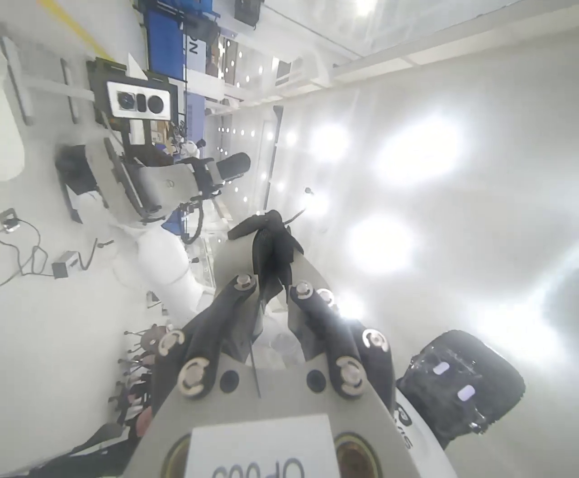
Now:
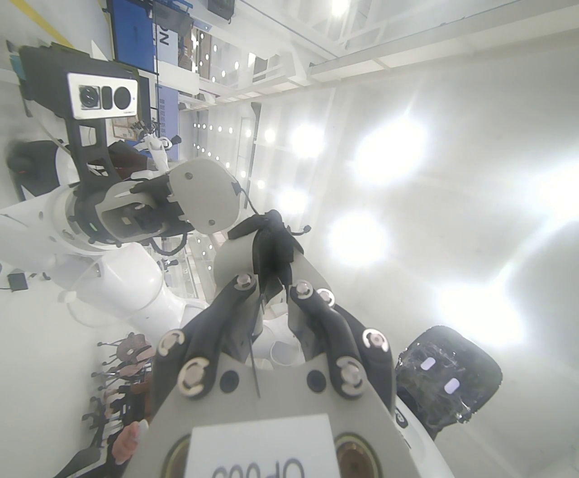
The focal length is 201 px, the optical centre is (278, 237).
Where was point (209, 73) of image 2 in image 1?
[234, 79]
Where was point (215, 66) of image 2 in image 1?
[240, 72]
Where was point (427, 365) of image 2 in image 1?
[440, 370]
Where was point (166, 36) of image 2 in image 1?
[195, 45]
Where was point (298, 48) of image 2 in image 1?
[322, 50]
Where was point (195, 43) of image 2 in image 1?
[222, 51]
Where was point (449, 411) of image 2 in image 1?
[462, 419]
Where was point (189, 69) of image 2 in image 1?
[215, 75]
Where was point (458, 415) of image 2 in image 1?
[473, 424]
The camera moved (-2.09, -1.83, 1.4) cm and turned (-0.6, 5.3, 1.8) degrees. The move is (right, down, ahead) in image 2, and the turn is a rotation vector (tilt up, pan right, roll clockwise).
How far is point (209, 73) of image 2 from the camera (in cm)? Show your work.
Same point in image 1: (234, 79)
Lens distortion: small
Corrected for the turn = (234, 79) rotated by (0.6, -5.3, -1.8) degrees = (208, 73)
Parallax in x = 208 - 209 = -1 px, too small to triangulate
Depth by eye ~ 602.6 cm
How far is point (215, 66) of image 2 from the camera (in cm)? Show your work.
Same point in image 1: (240, 72)
Lens distortion: small
Corrected for the turn = (240, 72) rotated by (0.6, -5.3, -1.8) degrees = (214, 66)
Parallax in x = 214 - 215 = -1 px, too small to triangulate
Depth by eye ~ 601.0 cm
